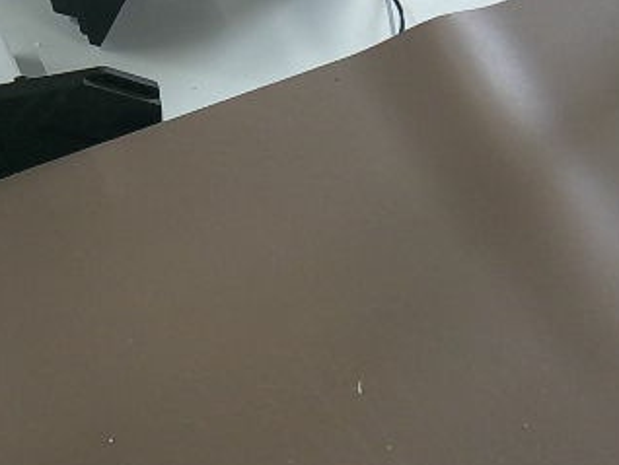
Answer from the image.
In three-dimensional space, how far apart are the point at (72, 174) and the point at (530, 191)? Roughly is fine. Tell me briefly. Around 289 mm.
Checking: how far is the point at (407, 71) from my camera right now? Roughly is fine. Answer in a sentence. I'd say 610 mm.
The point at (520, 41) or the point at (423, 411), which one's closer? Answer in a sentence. That would be the point at (423, 411).
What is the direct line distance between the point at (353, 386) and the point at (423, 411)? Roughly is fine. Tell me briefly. Estimated: 42 mm.
